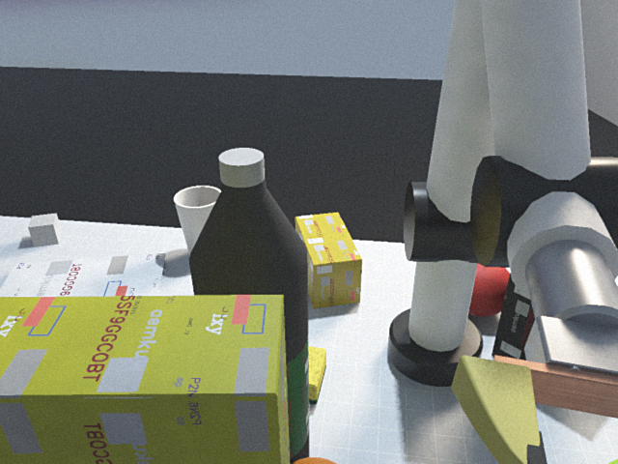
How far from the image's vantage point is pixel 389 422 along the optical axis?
552mm

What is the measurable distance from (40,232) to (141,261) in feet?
0.601

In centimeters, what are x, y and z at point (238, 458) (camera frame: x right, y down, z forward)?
(-2.8, 9.0, 21.2)

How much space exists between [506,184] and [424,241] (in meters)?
0.160

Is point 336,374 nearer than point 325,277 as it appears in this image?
Yes

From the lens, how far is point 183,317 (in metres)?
0.231

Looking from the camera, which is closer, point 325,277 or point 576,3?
point 576,3

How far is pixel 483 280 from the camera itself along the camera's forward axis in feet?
2.147

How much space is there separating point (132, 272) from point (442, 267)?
44.9cm

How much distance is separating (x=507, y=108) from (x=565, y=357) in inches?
7.18

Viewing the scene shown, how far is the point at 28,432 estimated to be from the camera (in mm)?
204

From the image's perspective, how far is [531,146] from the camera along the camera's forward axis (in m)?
0.357

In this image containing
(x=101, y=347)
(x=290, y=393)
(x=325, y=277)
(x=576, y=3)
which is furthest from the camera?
(x=325, y=277)

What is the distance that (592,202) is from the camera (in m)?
0.350

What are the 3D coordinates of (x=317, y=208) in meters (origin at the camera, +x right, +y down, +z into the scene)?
(0.042, -0.121, 2.739)

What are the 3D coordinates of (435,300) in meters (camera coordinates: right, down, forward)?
(0.131, 0.071, 0.558)

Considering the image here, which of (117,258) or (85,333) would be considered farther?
(117,258)

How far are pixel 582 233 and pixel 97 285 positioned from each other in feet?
2.044

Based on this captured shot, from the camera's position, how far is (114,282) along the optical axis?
2.439 ft

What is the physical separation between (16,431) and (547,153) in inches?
13.08

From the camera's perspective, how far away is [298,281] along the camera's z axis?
1.265ft

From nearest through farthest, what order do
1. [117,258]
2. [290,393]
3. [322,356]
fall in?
[290,393], [322,356], [117,258]

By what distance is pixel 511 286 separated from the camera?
577 mm
